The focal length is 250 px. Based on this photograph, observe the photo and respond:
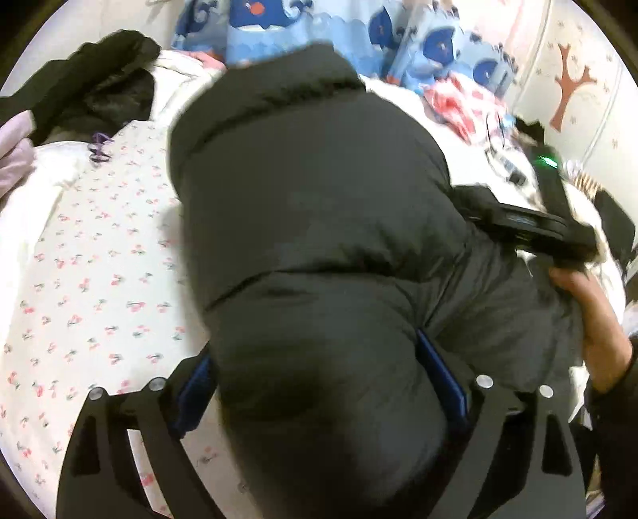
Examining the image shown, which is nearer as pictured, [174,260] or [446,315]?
[446,315]

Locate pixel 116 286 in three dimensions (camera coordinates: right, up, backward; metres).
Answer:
(-0.195, -0.019, -0.174)

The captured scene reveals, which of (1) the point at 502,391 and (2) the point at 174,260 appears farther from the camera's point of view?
(2) the point at 174,260

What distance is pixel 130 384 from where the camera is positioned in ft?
0.428

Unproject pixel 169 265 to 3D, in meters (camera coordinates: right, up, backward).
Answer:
(-0.145, 0.001, -0.205)

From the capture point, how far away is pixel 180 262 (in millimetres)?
211

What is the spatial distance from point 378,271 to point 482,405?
0.069m

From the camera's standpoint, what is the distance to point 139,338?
0.155 meters

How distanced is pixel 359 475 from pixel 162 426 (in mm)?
57

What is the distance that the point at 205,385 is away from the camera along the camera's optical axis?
0.254ft

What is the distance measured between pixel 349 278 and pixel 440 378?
0.171ft

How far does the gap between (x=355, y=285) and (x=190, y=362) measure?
7.1 centimetres

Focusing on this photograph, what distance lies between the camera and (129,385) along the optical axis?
13.0cm

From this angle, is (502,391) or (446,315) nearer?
(502,391)

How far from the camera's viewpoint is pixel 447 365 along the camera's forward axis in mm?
76

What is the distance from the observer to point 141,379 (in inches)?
5.38

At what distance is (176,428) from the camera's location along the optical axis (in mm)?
52
